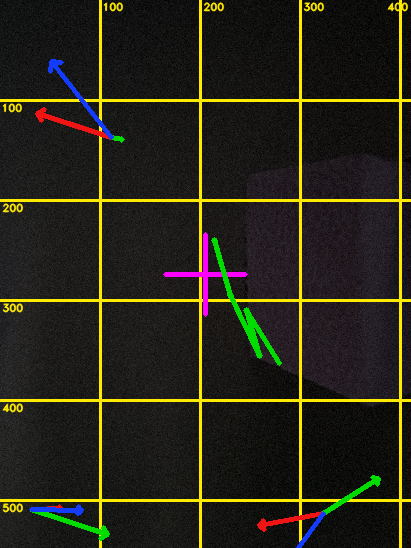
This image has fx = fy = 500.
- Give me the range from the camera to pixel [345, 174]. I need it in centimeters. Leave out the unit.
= 11.6
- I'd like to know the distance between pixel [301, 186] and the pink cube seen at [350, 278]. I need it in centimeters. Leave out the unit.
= 3.1
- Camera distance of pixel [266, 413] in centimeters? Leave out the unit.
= 17.2
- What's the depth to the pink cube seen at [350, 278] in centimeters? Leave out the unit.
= 11.7
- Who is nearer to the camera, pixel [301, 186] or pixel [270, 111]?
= pixel [301, 186]
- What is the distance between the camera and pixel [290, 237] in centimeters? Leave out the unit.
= 14.0
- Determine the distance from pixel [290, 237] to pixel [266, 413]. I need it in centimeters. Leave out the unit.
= 6.5
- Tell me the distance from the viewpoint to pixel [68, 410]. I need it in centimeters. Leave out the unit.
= 14.8
